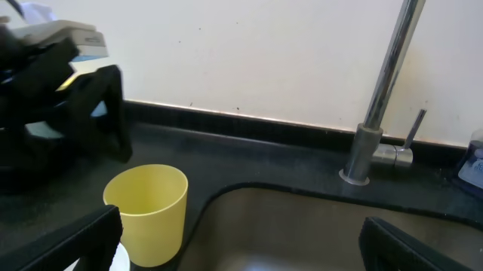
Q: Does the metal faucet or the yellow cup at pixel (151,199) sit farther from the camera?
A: the metal faucet
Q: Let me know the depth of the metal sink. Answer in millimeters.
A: 334 mm
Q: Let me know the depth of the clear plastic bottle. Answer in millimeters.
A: 426 mm
